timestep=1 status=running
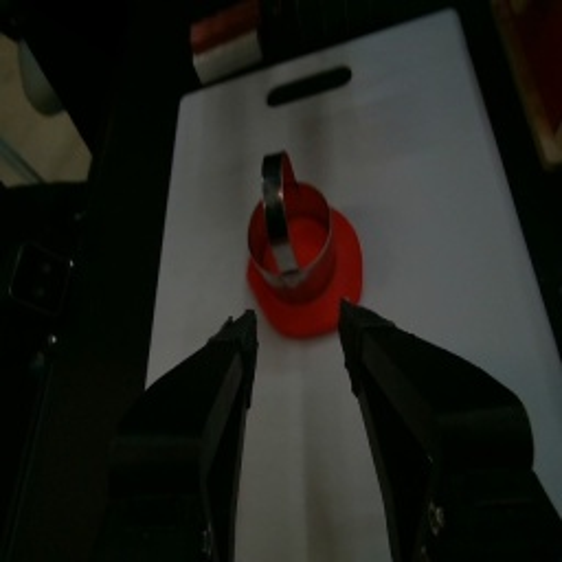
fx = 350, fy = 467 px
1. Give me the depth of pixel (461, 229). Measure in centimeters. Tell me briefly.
Pixel (461, 229) lies at roughly 24.7 centimeters from the camera.
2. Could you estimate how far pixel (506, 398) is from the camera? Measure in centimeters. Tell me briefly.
Pixel (506, 398) is at a depth of 7.5 centimeters.
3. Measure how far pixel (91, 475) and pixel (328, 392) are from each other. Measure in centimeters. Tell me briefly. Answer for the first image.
Pixel (91, 475) and pixel (328, 392) are 19.2 centimeters apart.
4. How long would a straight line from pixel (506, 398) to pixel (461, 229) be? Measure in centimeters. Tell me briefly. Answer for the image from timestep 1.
As the crow flies, pixel (506, 398) to pixel (461, 229) is 19.6 centimeters.
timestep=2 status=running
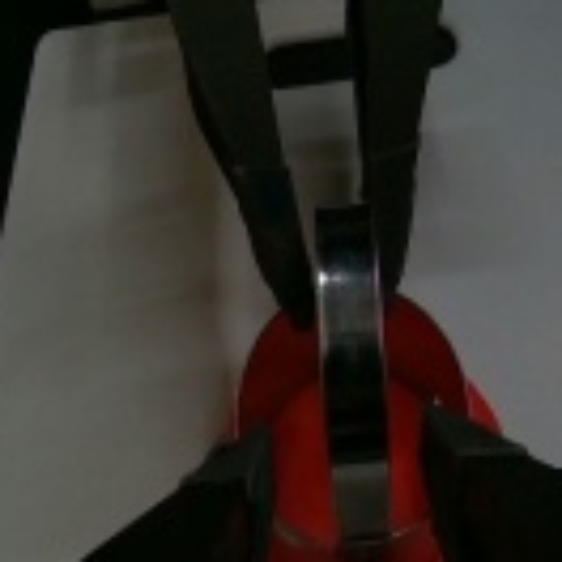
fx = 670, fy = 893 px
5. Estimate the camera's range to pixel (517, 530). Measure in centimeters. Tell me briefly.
Pixel (517, 530) sits 9.0 centimeters from the camera.
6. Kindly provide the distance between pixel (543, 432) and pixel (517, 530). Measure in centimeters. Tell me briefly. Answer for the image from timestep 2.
As the crow flies, pixel (543, 432) to pixel (517, 530) is 12.7 centimeters.
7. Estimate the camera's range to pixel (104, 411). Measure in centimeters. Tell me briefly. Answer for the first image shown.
Pixel (104, 411) appears at a camera distance of 28.3 centimeters.
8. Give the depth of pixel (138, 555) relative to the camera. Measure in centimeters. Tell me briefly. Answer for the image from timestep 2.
The z-distance from the camera to pixel (138, 555) is 8.9 centimeters.
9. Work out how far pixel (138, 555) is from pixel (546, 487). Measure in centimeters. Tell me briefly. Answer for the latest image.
Going straight from pixel (138, 555) to pixel (546, 487) covers 6.1 centimeters.
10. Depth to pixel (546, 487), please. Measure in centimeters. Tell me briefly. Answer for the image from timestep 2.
The distance between the lens and pixel (546, 487) is 9.8 centimeters.
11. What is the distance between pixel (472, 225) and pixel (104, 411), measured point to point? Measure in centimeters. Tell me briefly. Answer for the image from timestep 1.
Going straight from pixel (472, 225) to pixel (104, 411) covers 30.7 centimeters.
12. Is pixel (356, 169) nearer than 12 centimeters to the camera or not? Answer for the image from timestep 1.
no
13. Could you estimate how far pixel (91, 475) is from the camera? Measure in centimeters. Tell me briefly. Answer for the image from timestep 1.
The depth of pixel (91, 475) is 26.7 centimeters.
